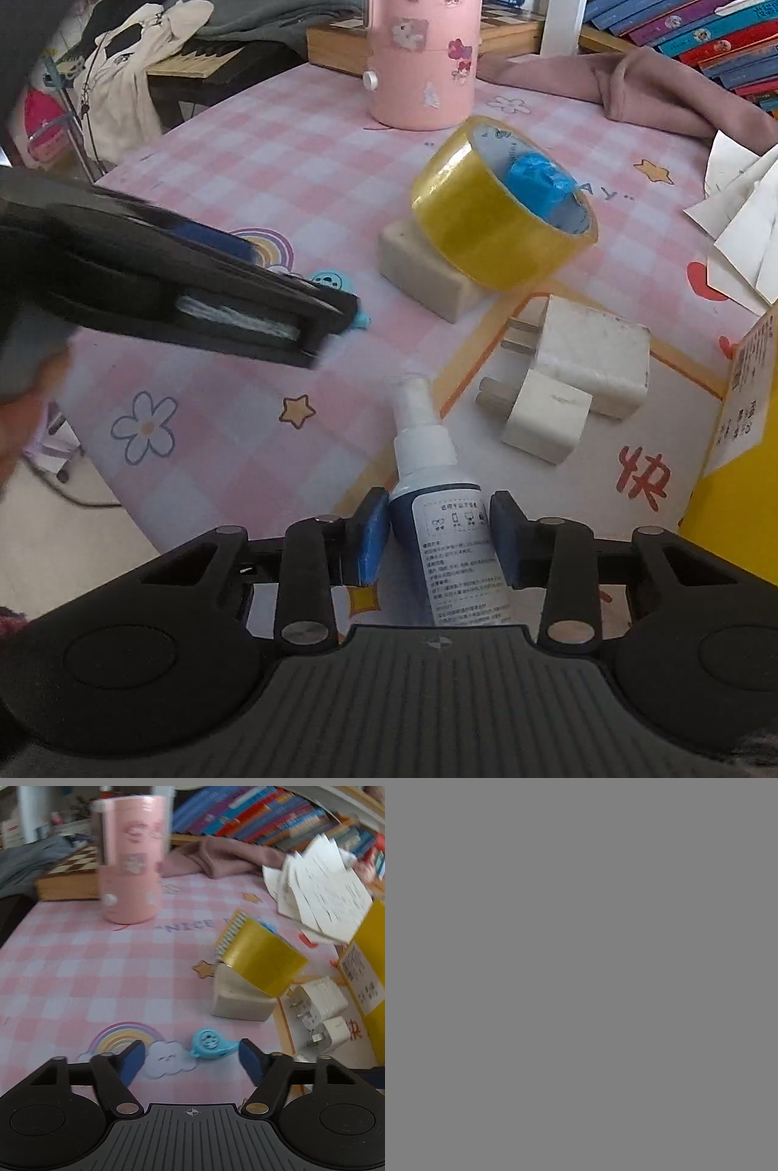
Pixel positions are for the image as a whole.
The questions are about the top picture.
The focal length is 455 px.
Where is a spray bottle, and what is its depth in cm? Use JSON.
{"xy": [446, 523], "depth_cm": 12.1}
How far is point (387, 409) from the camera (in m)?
0.20
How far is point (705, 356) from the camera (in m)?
0.22
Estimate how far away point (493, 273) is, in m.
0.20
